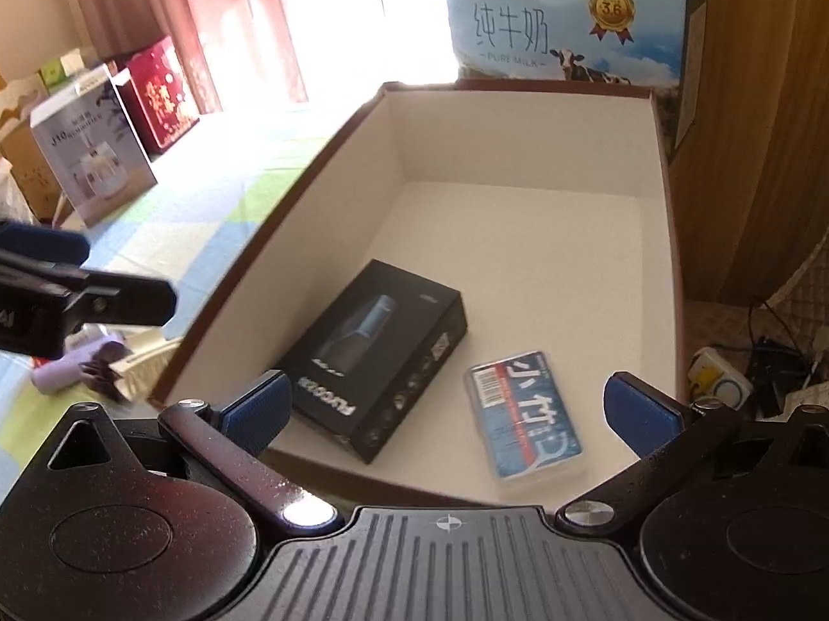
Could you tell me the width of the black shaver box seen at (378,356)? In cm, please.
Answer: 9 cm
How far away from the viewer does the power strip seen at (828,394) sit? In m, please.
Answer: 0.46 m
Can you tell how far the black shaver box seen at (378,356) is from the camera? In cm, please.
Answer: 29 cm
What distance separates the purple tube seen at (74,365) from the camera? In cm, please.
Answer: 35 cm
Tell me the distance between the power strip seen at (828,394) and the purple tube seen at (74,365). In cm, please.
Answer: 86 cm
